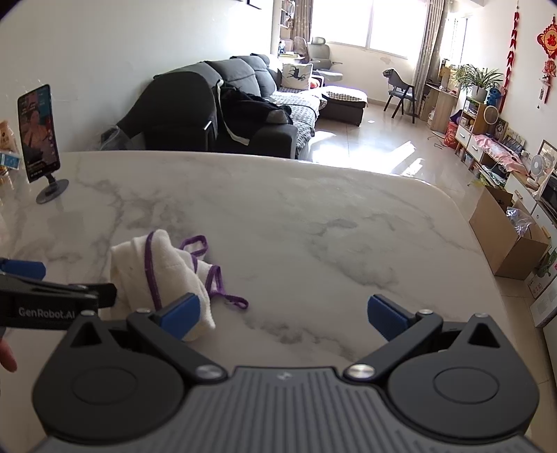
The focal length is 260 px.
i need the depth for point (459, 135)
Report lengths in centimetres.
Approx. 259.1 cm
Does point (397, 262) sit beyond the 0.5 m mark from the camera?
No
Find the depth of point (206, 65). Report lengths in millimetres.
Approx. 1441 mm
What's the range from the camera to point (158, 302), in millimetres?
Approx. 161 mm
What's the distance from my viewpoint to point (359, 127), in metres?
Approx. 2.957 m
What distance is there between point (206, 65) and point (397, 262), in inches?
Approx. 70.5 in
